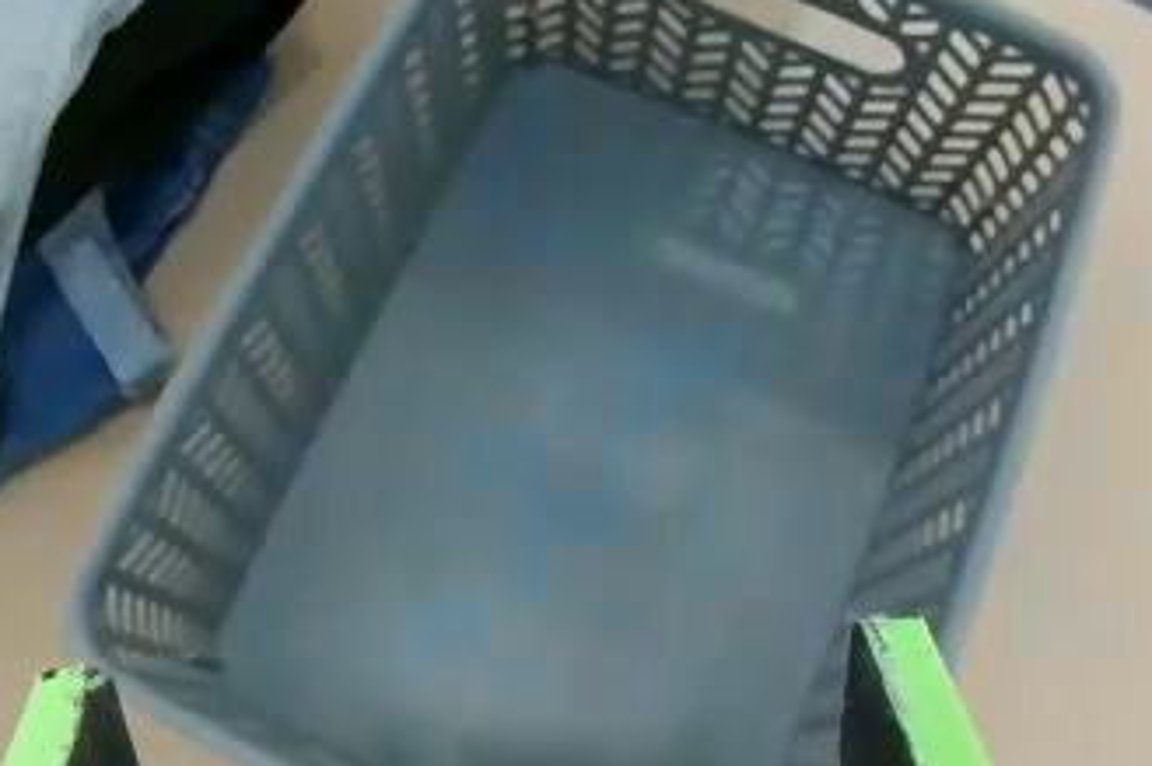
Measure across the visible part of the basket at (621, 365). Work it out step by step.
Real size ~ 21.9 cm
Opposite edges: (257, 247), (988, 542)
Apparent size = sqrt((988 - 257)**2 + (542 - 247)**2) = 788 px
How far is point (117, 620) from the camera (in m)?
0.33
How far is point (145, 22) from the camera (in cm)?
45.0
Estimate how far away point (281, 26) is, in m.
0.50
